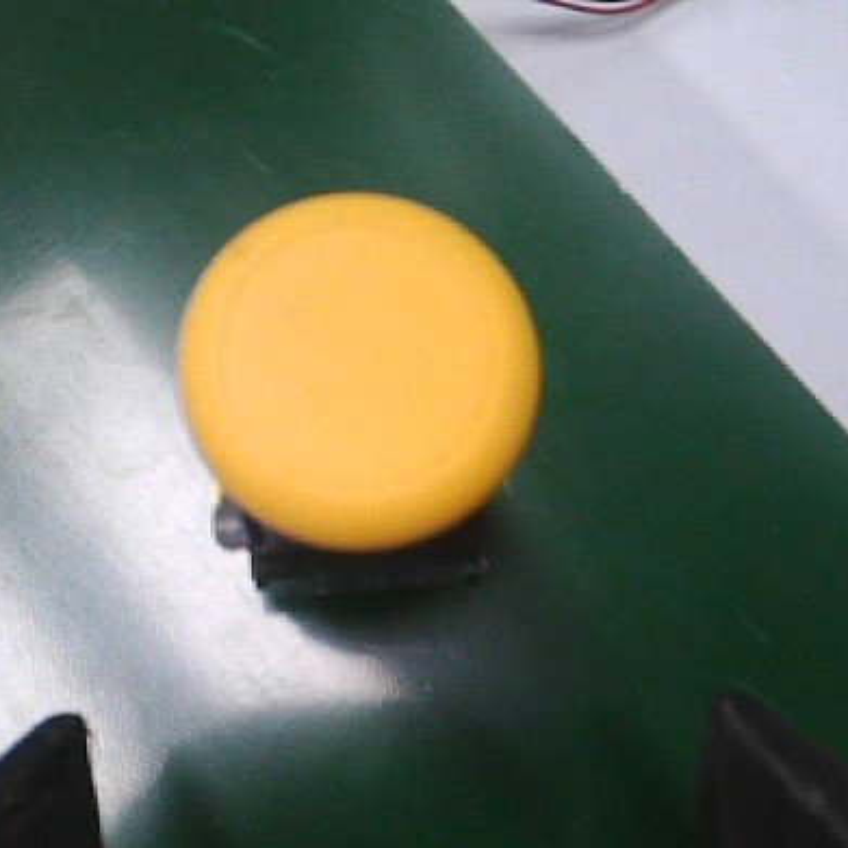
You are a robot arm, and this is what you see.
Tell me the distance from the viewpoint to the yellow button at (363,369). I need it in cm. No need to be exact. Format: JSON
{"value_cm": 11}
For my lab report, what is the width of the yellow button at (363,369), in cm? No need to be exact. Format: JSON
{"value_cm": 4}
